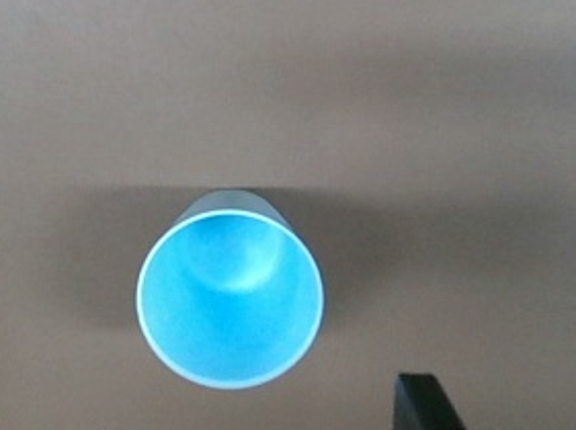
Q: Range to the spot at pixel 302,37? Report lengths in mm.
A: 389 mm
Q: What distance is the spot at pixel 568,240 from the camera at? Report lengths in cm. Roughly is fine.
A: 43 cm
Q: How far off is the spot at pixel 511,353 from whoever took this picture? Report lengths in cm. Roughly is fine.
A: 44 cm
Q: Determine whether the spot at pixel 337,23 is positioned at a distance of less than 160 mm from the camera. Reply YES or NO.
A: NO
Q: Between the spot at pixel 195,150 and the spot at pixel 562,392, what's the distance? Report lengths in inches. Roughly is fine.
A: 9 in
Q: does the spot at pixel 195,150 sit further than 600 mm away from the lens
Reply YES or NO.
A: NO
